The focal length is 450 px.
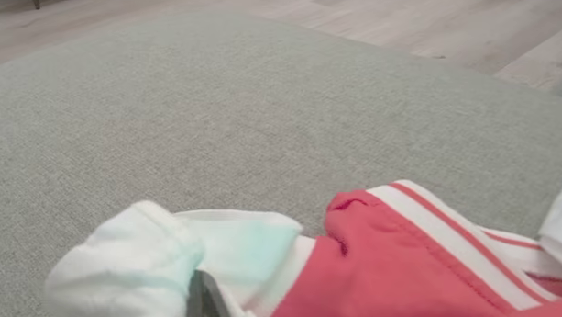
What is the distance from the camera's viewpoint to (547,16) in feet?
5.799

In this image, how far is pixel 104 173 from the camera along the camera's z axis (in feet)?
0.813

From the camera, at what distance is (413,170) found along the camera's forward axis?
0.835 ft

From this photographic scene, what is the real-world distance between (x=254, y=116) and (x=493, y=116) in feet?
0.475

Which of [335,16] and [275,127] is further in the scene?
[335,16]

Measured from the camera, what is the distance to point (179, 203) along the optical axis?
8.89 inches

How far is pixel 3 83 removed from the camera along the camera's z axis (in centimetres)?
36.2

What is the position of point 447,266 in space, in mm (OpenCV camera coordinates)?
(55, 37, 162)

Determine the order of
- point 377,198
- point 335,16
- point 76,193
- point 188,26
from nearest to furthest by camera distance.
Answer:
point 377,198 → point 76,193 → point 188,26 → point 335,16

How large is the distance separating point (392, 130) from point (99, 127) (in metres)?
0.181

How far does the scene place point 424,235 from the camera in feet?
0.558

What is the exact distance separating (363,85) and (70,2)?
1.872 metres

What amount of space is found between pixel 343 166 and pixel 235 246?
12.1cm

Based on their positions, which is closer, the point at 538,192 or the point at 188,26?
the point at 538,192

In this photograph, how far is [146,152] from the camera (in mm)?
266

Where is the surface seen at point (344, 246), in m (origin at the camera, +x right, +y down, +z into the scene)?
(0.022, 0.031, 0.166)

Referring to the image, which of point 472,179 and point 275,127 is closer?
point 472,179

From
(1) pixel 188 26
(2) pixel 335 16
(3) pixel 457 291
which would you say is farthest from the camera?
(2) pixel 335 16

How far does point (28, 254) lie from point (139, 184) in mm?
70

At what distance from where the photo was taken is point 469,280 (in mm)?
160

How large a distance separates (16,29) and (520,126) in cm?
177.0

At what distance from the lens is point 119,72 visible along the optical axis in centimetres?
36.8

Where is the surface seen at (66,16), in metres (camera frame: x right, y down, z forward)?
(-0.816, -0.554, 1.730)
